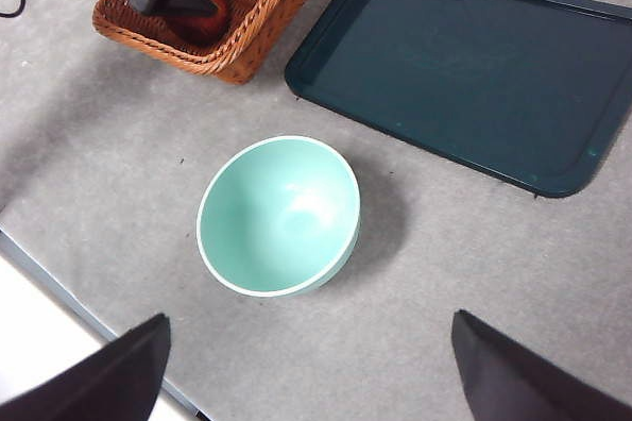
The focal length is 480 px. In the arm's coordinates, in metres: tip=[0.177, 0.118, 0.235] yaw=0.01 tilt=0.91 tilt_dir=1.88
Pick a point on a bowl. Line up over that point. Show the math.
Bowl: at (278, 216)
Where the gripper would land: (427, 410)
Offset right in the picture ≈ -0.102 m
Offset up in the picture ≈ 0.146 m
Picture right, in the arm's axes = (cos(yaw), sin(yaw)) = (cos(0.01), sin(0.01)) = (1.000, 0.010)
Picture up, in the arm's axes = (-sin(yaw), cos(yaw)) = (-0.010, 1.000)
Move = offset right × picture right + offset up × picture up = -0.102 × (1.000, 0.010) + 0.146 × (-0.010, 1.000) = (-0.103, 0.145) m
New position = tip + move = (0.177, 0.118) + (-0.103, 0.145) = (0.074, 0.263) m
Distance to move = √((-0.103)² + 0.145²) = 0.178 m
Already lined up (within 0.02 m)? 0.178 ≥ 0.02, so no
